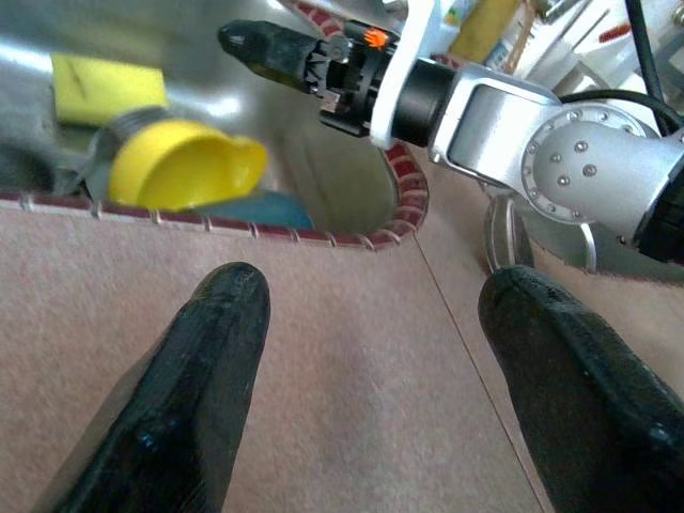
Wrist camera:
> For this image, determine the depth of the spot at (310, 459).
Approx. 13.0 centimetres
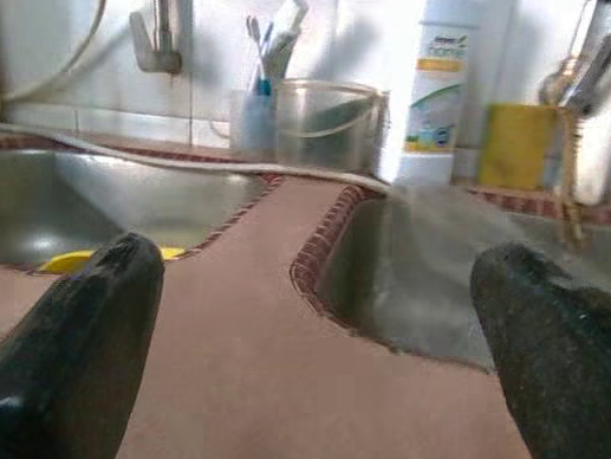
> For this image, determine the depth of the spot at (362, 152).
Approx. 52.5 centimetres
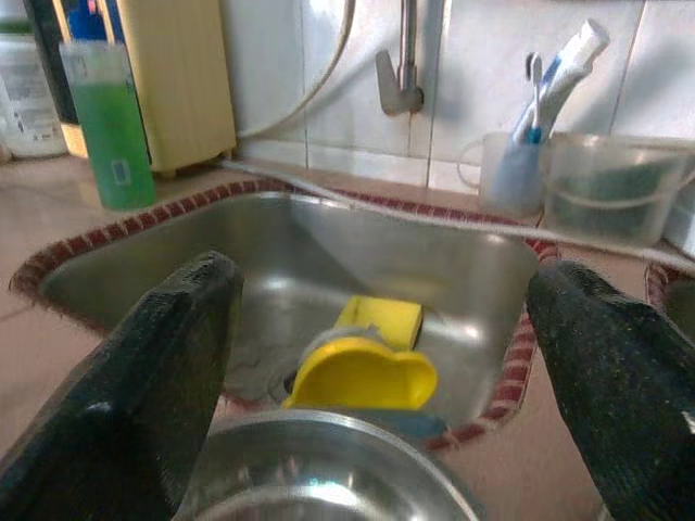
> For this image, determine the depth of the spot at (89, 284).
Approx. 42.1 centimetres
